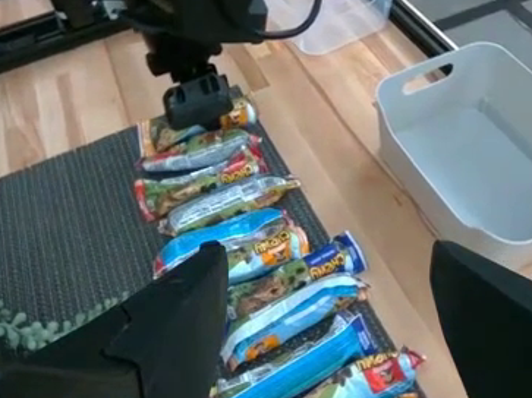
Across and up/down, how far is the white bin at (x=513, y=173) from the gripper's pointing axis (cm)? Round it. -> right 20, then down 10
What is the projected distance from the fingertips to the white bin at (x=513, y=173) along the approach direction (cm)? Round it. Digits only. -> 34
